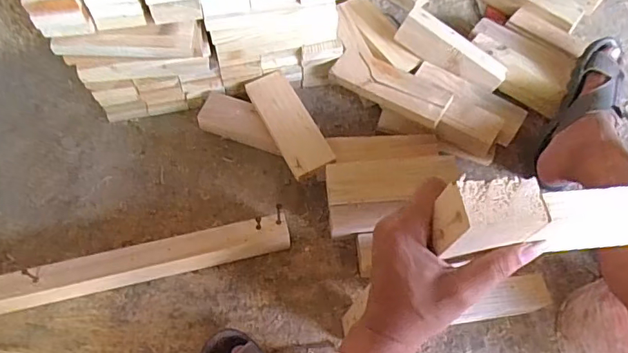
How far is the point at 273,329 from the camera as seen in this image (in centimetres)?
70.1

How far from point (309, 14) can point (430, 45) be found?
0.760ft

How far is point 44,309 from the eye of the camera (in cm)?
71.8

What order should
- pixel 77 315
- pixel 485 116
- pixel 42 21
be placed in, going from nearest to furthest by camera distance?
pixel 42 21
pixel 77 315
pixel 485 116

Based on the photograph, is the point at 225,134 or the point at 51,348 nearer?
the point at 51,348

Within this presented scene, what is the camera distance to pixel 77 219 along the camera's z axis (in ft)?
2.557

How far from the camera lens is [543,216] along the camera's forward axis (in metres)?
0.306

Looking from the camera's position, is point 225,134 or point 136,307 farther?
point 225,134

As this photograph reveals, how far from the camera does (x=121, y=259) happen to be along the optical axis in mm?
691

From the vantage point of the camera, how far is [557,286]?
0.728m

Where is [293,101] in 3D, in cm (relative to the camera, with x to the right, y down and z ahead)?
(-3.3, -12.1, 79.8)

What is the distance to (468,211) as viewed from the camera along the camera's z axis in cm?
30.4

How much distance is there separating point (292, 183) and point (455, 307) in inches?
18.50

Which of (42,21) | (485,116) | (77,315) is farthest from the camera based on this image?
(485,116)

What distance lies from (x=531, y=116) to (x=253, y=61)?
0.474 metres

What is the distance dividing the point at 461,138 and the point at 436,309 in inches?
19.12

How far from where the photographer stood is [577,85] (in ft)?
2.699

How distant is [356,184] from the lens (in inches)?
29.36

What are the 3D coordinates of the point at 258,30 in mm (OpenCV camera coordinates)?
(-85, -222, 753)

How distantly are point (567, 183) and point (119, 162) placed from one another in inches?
27.72

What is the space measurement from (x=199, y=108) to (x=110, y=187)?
196 mm

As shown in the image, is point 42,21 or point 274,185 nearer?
point 42,21

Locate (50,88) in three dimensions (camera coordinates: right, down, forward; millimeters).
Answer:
(-476, -159, 893)
